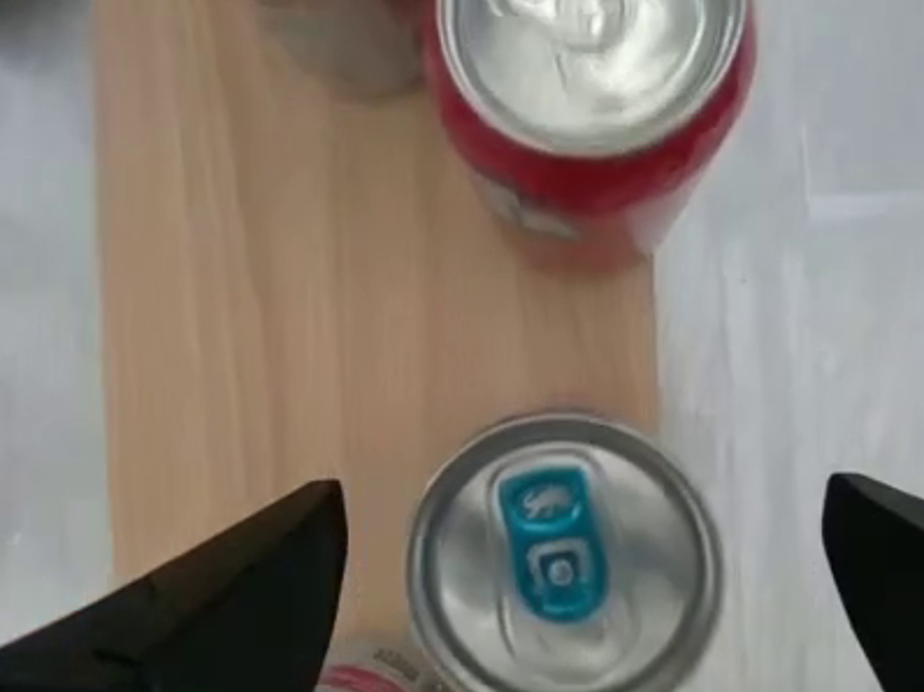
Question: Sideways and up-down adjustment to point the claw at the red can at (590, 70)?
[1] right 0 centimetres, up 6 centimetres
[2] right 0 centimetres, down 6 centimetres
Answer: [1]

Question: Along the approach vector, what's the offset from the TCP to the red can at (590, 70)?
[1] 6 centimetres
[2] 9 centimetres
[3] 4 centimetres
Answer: [3]

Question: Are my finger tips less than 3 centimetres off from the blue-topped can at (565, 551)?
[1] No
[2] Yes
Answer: [2]

